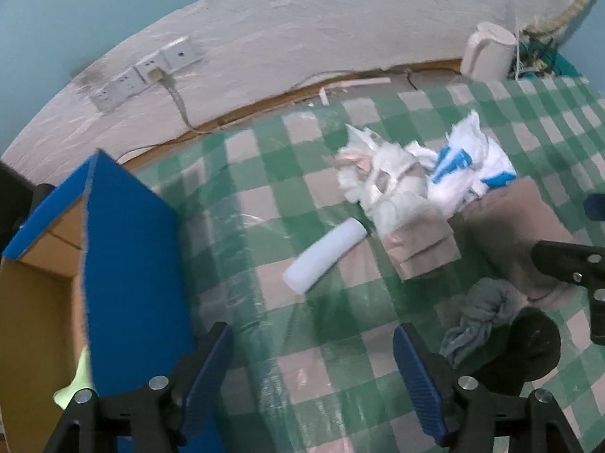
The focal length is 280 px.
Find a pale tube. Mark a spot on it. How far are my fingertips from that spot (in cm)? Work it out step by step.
Where the fingertips would meet: pixel (311, 325), depth ≈ 13.1 cm
Pale tube: pixel (309, 266), depth ≈ 20.0 cm
Forward = object depth - fingertip depth = 20.0 - 13.1 = 6.9 cm
Right of the fingertips ≈ -0.1 cm
Down from the fingertips ≈ -2.4 cm
Distance = √(forward² + right² + down²) = √(6.9² + (-0.1)² + (-2.4)²) = 7.3 cm
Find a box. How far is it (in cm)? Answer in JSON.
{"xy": [89, 270], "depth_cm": 12.2}
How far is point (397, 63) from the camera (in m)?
0.71
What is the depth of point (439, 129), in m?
0.24
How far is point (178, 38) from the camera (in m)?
0.49
